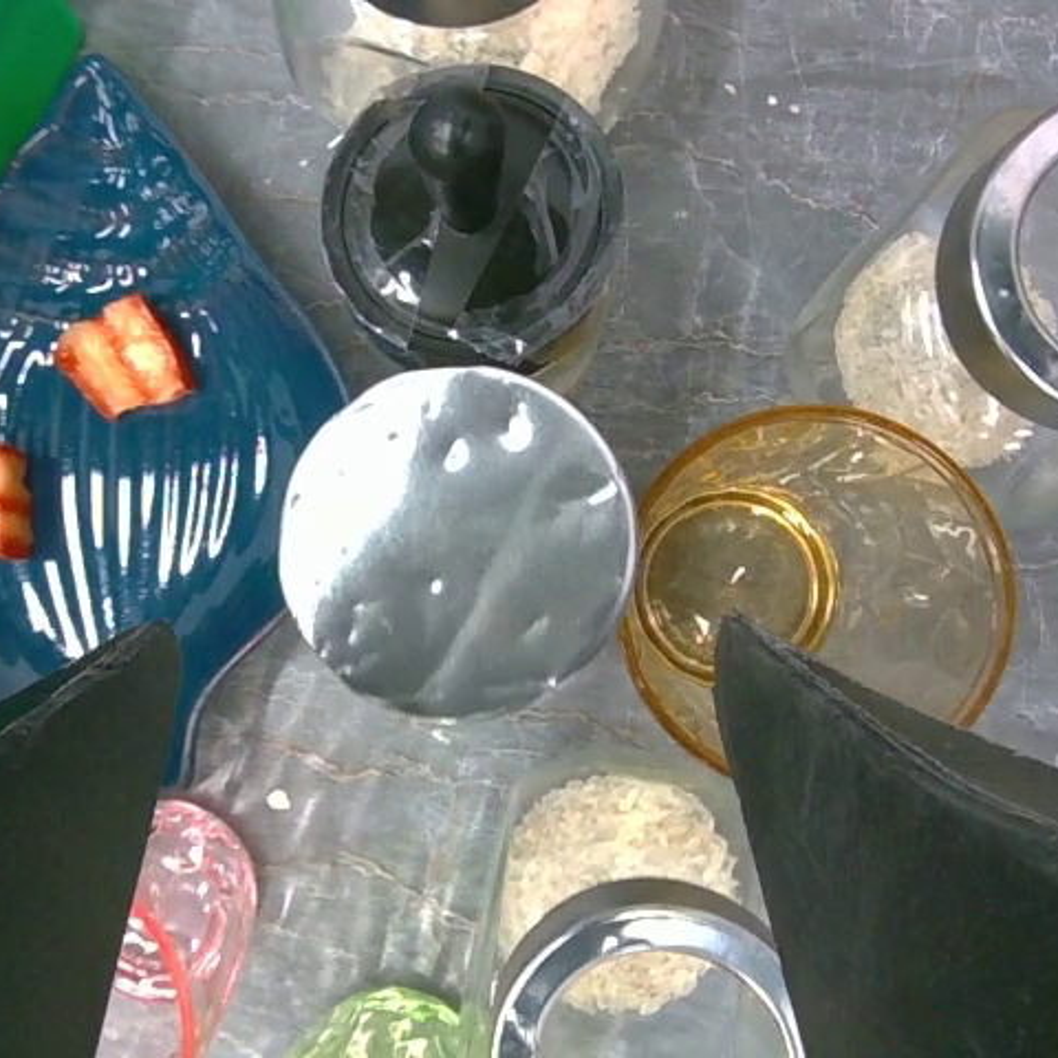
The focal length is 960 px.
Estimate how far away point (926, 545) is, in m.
0.22
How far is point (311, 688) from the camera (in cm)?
30.1
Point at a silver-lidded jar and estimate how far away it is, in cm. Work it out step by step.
Location: (457, 538)
Edge pixels: (281, 542), (635, 542)
Size in pixels = 635 − 281 = 354 px
Real size ≈ 5.6 cm
Distance = focal length × real size ÷ size in pixels = 960 × 5.6 ÷ 354 = 15.2 cm
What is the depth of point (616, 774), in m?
0.29
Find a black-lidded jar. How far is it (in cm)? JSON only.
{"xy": [468, 212], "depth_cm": 17.8}
